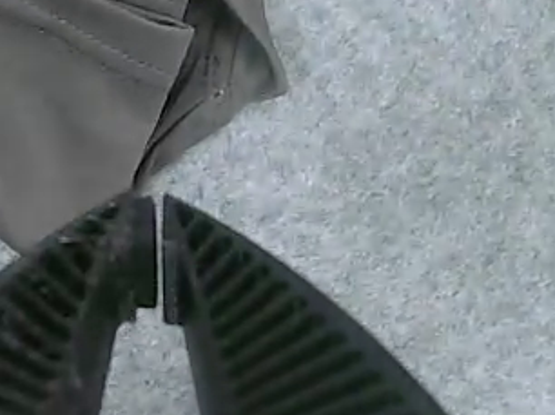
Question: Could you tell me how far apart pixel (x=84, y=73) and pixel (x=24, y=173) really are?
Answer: 3.3cm

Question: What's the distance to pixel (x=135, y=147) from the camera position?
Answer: 23.2cm

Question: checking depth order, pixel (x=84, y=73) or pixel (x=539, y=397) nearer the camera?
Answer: Pixel (x=84, y=73)

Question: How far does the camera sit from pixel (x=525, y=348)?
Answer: 32.3cm

